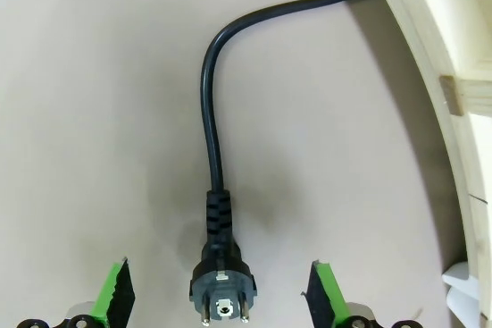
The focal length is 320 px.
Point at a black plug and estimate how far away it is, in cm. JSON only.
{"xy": [222, 284], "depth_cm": 15.9}
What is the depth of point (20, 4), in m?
0.146
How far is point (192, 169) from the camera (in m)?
0.179
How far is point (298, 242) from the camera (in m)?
0.196
